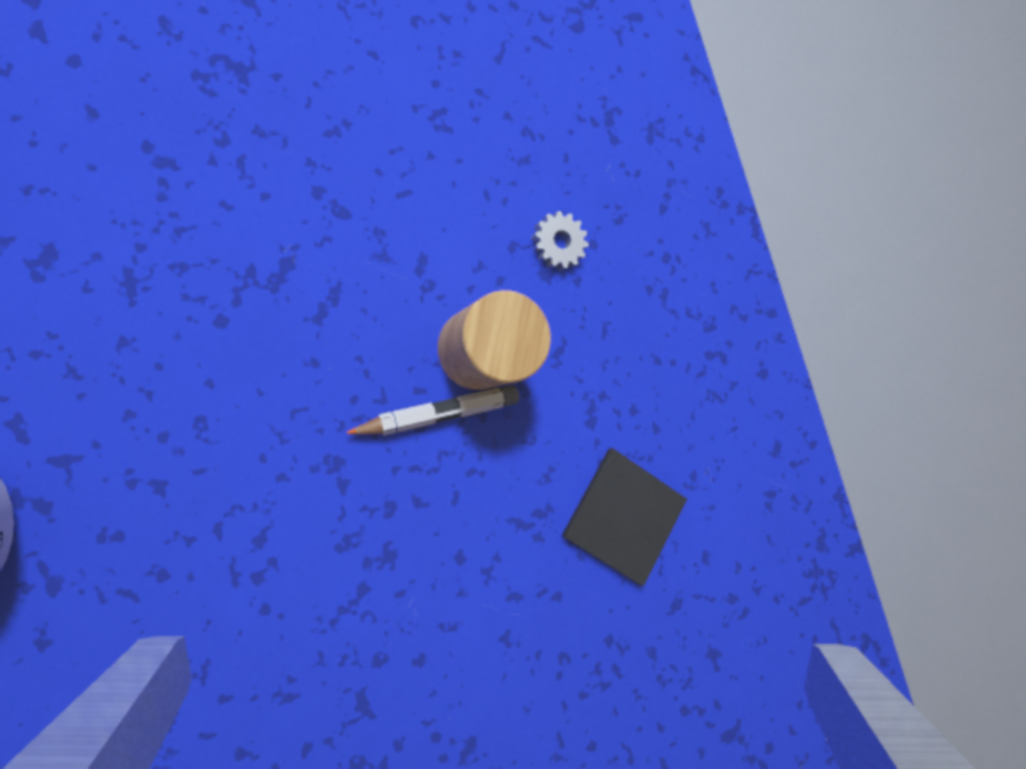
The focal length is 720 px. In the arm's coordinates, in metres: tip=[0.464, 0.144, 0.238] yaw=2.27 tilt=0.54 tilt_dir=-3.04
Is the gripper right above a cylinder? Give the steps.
Cylinder: at (494, 342)
Spot straight below the gripper: (327, 504)
Offset right in the image: about 0.067 m
Offset up in the image: about 0.077 m
Image right, in the arm's axes = (cos(yaw), sin(yaw)) = (cos(2.27), sin(2.27)) = (-0.644, 0.765)
Image up, in the arm's axes = (-sin(yaw), cos(yaw)) = (-0.765, -0.644)
Move = offset right * image right + offset up * image up = 0.067 * (-0.644, 0.765) + 0.077 * (-0.765, -0.644) = (-0.102, 0.002) m
Target = tip + move = (0.464, 0.144) + (-0.102, 0.002) = (0.362, 0.146) m
Distance to move = sqrt((-0.102)^2 + 0.002^2) = 0.102 m
Lined up (within 0.02 m)? 0.102 >= 0.02, so no
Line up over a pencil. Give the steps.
Pencil: at (440, 410)
Spot straight below the gripper: (327, 504)
Offset right in the image: about 0.052 m
Offset up in the image: about 0.046 m
Image right, in the arm's axes = (cos(yaw), sin(yaw)) = (cos(2.27), sin(2.27)) = (-0.644, 0.765)
Image up, in the arm's axes = (-sin(yaw), cos(yaw)) = (-0.765, -0.644)
Move = offset right * image right + offset up * image up = 0.052 * (-0.644, 0.765) + 0.046 * (-0.765, -0.644) = (-0.069, 0.010) m
Target = tip + move = (0.464, 0.144) + (-0.069, 0.010) = (0.395, 0.154) m
Distance to move = sqrt((-0.069)^2 + 0.010^2) = 0.070 m
Lined up already (within 0.02 m)? 0.070 >= 0.02, so no
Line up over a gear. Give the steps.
Gear: at (569, 236)
Spot straight below the gripper: (327, 504)
Offset right in the image: about 0.124 m
Offset up in the image: about 0.144 m
Image right, in the arm's axes = (cos(yaw), sin(yaw)) = (cos(2.27), sin(2.27)) = (-0.644, 0.765)
Image up, in the arm's axes = (-sin(yaw), cos(yaw)) = (-0.765, -0.644)
Move = offset right * image right + offset up * image up = 0.124 * (-0.644, 0.765) + 0.144 * (-0.765, -0.644) = (-0.190, 0.002) m
Target = tip + move = (0.464, 0.144) + (-0.190, 0.002) = (0.274, 0.146) m
Distance to move = sqrt((-0.190)^2 + 0.002^2) = 0.190 m
Lined up already (within 0.02 m)? 0.190 >= 0.02, so no
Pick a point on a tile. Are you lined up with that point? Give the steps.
Tile: at (624, 516)
Spot straight below the gripper: (327, 504)
Offset right in the image: about 0.158 m
Offset up in the image: about -0.008 m
Image right, in the arm's axes = (cos(yaw), sin(yaw)) = (cos(2.27), sin(2.27)) = (-0.644, 0.765)
Image up, in the arm's axes = (-sin(yaw), cos(yaw)) = (-0.765, -0.644)
Move = offset right * image right + offset up * image up = 0.158 * (-0.644, 0.765) + (-0.008) * (-0.765, -0.644) = (-0.096, 0.126) m
Target = tip + move = (0.464, 0.144) + (-0.096, 0.126) = (0.368, 0.270) m
Distance to move = sqrt((-0.096)^2 + 0.126^2) = 0.158 m
Lined up (within 0.02 m)? 0.158 >= 0.02, so no
